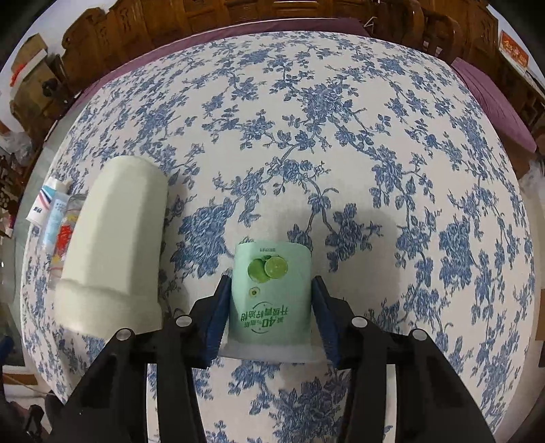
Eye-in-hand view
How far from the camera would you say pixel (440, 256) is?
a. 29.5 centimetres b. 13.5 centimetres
b
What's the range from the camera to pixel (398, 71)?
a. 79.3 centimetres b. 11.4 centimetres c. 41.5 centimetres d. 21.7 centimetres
d
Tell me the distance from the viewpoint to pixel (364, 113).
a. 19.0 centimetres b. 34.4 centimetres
a
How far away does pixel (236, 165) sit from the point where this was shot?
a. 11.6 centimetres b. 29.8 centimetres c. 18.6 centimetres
c
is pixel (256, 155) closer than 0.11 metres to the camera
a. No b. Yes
a
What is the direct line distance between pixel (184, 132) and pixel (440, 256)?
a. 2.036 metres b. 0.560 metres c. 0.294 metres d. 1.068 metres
c
